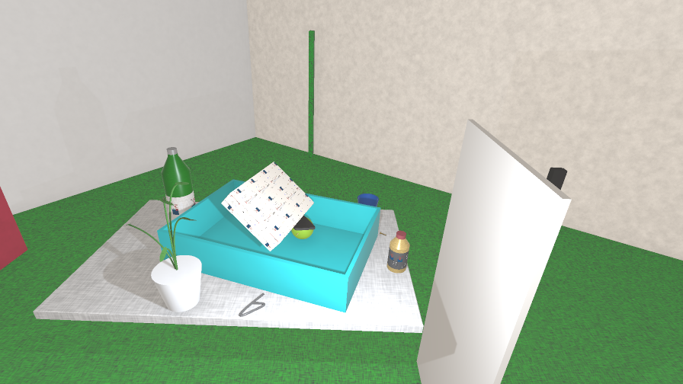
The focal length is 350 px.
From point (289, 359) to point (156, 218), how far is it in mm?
1063

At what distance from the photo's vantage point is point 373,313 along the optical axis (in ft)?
3.142

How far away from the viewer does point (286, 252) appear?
1178mm

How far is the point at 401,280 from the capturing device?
1.082 meters

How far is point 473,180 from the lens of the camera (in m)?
1.229

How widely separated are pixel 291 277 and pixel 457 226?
2.373 feet

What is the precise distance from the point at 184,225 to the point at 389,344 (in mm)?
1390

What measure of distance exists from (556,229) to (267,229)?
0.737 metres

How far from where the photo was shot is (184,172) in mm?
1154

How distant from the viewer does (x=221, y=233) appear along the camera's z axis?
1.260 meters

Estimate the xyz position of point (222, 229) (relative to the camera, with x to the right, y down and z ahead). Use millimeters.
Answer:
(-436, 138, 1282)

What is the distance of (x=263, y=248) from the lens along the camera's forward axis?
119.5 cm

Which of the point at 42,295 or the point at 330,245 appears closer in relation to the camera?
the point at 330,245

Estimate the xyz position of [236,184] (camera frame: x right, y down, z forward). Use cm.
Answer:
(-41.4, -2.9, 138.7)

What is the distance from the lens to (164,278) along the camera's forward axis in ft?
2.906

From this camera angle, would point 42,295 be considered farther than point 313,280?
Yes

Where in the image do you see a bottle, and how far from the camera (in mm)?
[174,175], 1136 mm

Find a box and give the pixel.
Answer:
(268, 205)

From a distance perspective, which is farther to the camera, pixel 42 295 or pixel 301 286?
pixel 42 295
